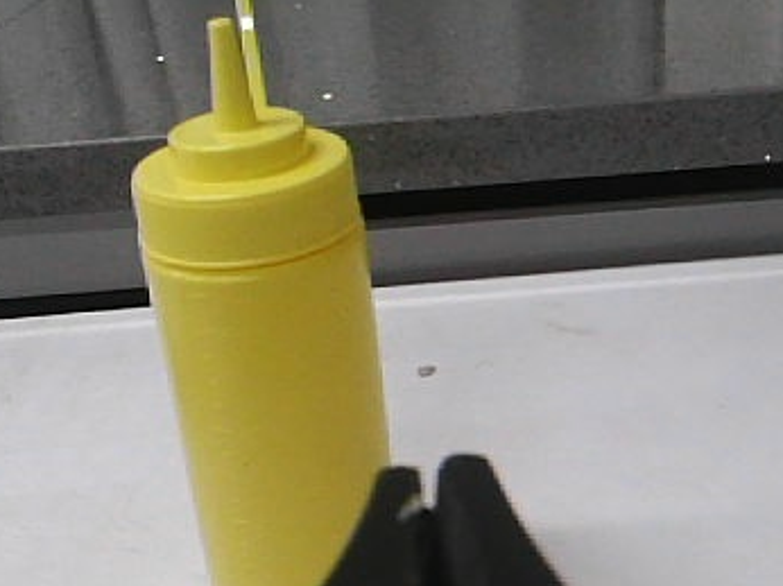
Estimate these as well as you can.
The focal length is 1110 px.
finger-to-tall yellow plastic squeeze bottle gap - 18.2 cm
